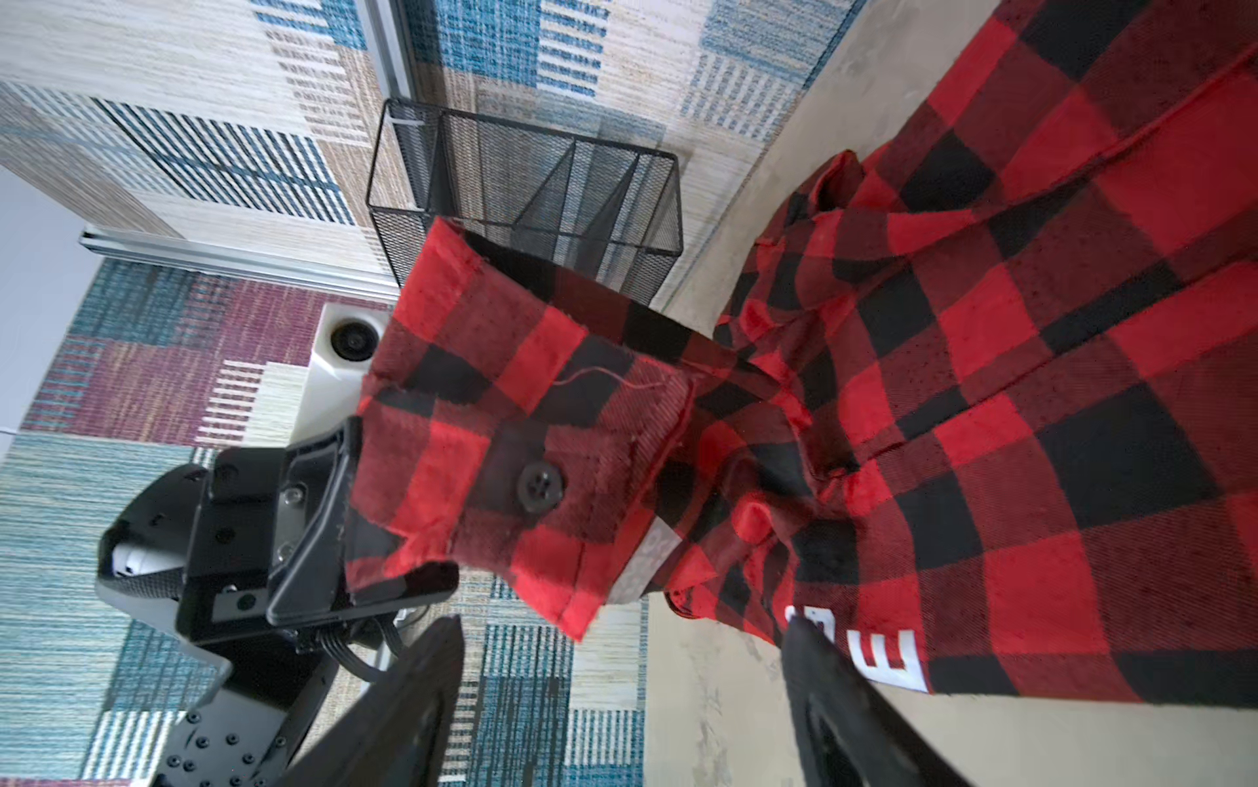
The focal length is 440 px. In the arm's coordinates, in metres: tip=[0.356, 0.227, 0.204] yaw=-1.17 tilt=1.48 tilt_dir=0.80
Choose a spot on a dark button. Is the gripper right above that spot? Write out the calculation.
Dark button: at (544, 498)
Going straight down, the gripper lands at: (1216, 672)
Offset right in the image ≈ -0.013 m
Offset up in the image ≈ 0.035 m
Image right, in the arm's axes = (cos(yaw), sin(yaw)) = (cos(-1.17), sin(-1.17)) = (0.390, -0.921)
Image up, in the arm's axes = (-sin(yaw), cos(yaw)) = (0.921, 0.390)
Move = offset right × image right + offset up × image up = -0.013 × (0.390, -0.921) + 0.035 × (0.921, 0.390) = (0.027, 0.026) m
New position = tip + move = (0.356, 0.227) + (0.027, 0.026) = (0.383, 0.253) m
Length of the move = √(0.027² + 0.026²) = 0.037 m
Lined up (within 0.02 m)? 0.037 ≥ 0.02, so no
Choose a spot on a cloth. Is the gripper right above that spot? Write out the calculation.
Cloth: at (950, 463)
Going straight down, the gripper lands at: (1216, 672)
Offset right in the image ≈ -0.041 m
Offset up in the image ≈ 0.088 m
Image right, in the arm's axes = (cos(yaw), sin(yaw)) = (cos(-1.17), sin(-1.17)) = (0.390, -0.921)
Image up, in the arm's axes = (-sin(yaw), cos(yaw)) = (0.921, 0.390)
Move = offset right × image right + offset up × image up = -0.041 × (0.390, -0.921) + 0.088 × (0.921, 0.390) = (0.065, 0.072) m
New position = tip + move = (0.356, 0.227) + (0.065, 0.072) = (0.421, 0.299) m
Length of the move = √(0.065² + 0.072²) = 0.097 m
Lined up (within 0.02 m)? 0.097 ≥ 0.02, so no
